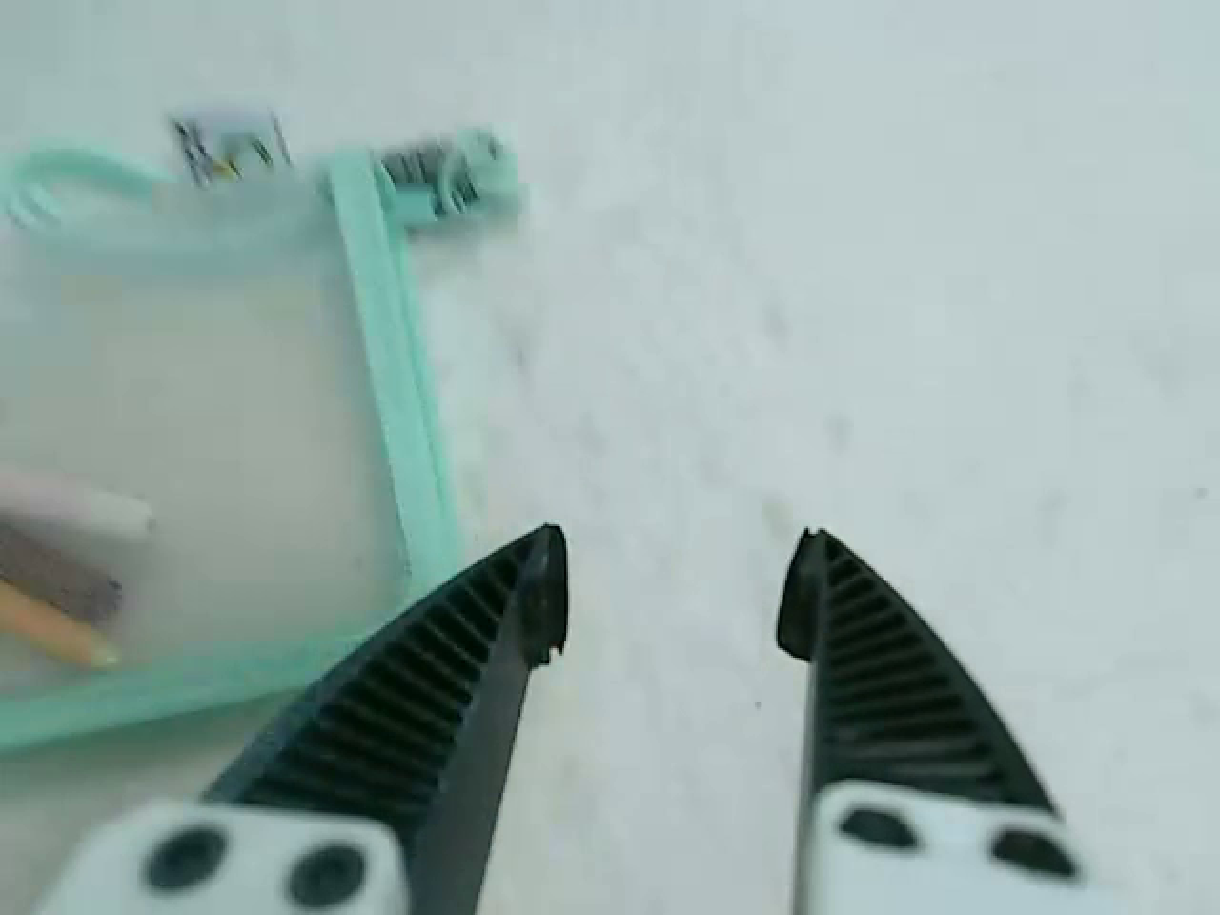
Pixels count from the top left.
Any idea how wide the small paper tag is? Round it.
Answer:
Approximately 3 cm.
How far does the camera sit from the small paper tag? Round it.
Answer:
It's about 25 cm away.
